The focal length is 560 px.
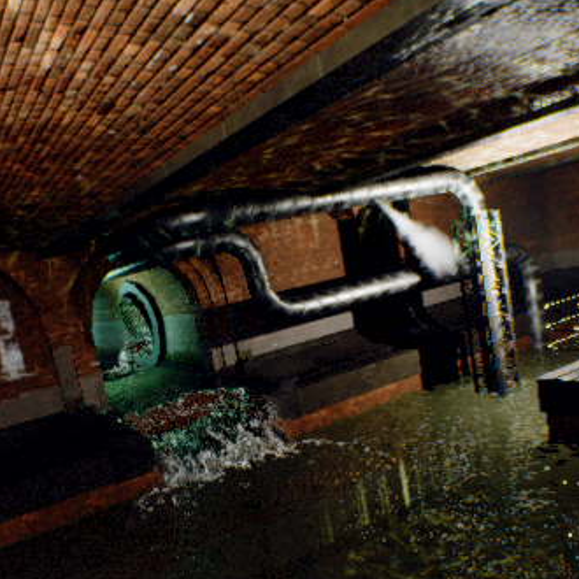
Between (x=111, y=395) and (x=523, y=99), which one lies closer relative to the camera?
(x=523, y=99)

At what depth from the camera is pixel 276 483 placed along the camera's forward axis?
13644 mm

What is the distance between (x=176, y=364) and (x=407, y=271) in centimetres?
817

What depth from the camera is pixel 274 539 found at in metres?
13.5

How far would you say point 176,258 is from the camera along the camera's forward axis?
1266 centimetres

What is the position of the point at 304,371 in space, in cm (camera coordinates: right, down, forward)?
(31, 233, 1565)

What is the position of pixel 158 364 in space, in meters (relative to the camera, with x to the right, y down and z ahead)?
(-4.95, 2.84, 20.30)

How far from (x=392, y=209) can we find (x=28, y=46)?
15835 mm

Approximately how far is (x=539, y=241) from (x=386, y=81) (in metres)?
19.7

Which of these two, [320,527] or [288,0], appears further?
[320,527]

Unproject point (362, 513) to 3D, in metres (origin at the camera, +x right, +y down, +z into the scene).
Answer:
(1.91, 6.15, 15.19)

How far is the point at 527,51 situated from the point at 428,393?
38.8 ft

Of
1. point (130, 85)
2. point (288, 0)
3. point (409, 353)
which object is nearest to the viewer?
point (288, 0)

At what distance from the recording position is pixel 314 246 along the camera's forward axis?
58.1 feet

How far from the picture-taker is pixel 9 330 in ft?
40.2

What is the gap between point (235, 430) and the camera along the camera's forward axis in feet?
43.4

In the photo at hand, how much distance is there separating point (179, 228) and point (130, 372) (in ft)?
41.0

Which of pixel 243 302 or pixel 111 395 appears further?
pixel 111 395

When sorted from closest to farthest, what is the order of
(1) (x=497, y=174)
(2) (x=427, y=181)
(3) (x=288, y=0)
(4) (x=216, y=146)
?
(3) (x=288, y=0) → (4) (x=216, y=146) → (2) (x=427, y=181) → (1) (x=497, y=174)

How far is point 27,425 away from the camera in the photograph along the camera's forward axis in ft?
40.0

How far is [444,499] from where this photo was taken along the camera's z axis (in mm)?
16704

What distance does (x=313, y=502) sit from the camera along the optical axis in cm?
1426

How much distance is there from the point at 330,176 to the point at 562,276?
16.4m
